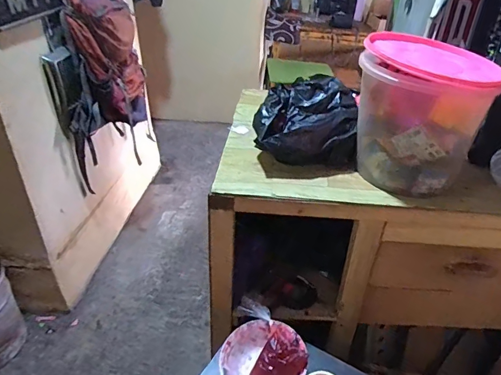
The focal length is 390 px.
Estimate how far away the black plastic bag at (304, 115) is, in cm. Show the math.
Endpoints: (252, 122), (357, 122)
True span ≈ 22.4 cm
Apparent span = 357 − 252 = 105 px
Depth = focal length × true span ÷ apparent span = 390 × 22.4 ÷ 105 = 83.2 cm
